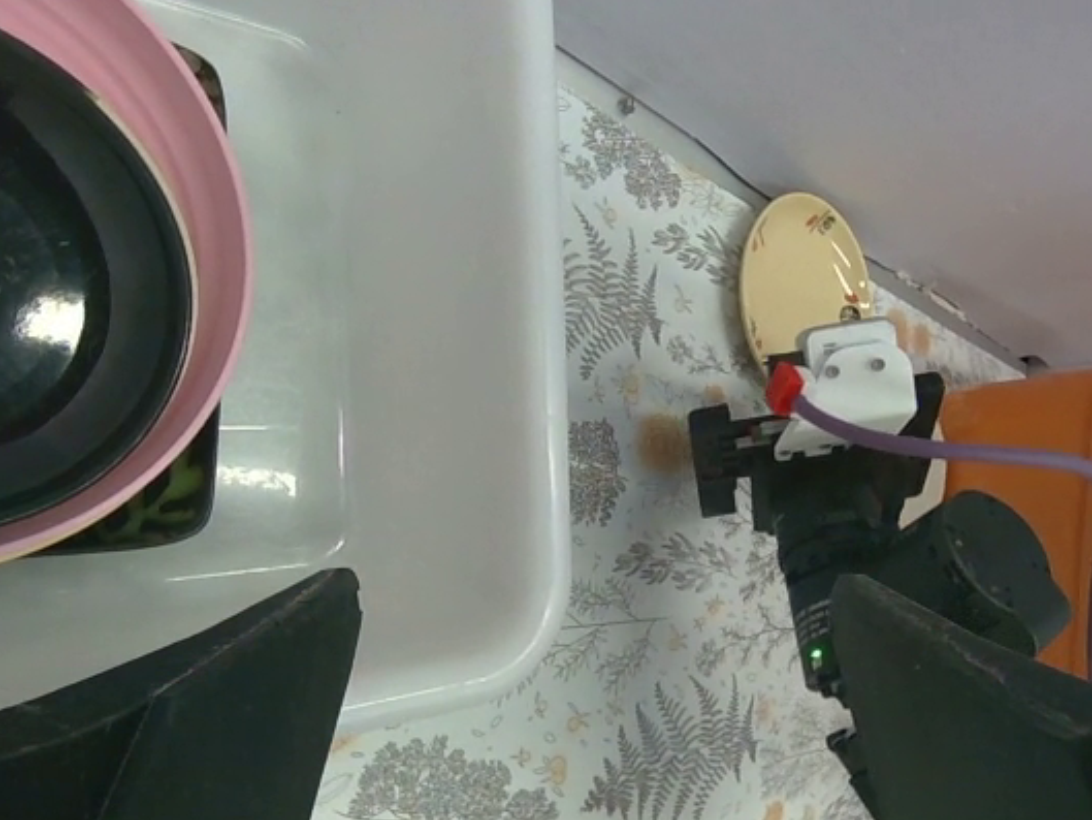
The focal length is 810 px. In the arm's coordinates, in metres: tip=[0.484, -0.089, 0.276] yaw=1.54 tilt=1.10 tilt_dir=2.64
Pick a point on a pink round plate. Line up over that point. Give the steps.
Pink round plate: pixel (91, 32)
Going straight down, the gripper lands at: (203, 552)
Offset right in the image ≈ -0.057 m
Offset up in the image ≈ 0.164 m
Image right, in the arm's axes = (cos(yaw), sin(yaw)) = (cos(1.54), sin(1.54)) = (0.031, 1.000)
Image up, in the arm's axes = (-sin(yaw), cos(yaw)) = (-1.000, 0.031)
Move = offset right · image right + offset up · image up = -0.057 · (0.031, 1.000) + 0.164 · (-1.000, 0.031) = (-0.166, -0.052) m
Target = tip + move = (0.484, -0.089) + (-0.166, -0.052) = (0.318, -0.141) m
Length of the move = √((-0.166)² + (-0.052)²) = 0.174 m
Already lined up (within 0.02 m)? 0.174 ≥ 0.02, so no
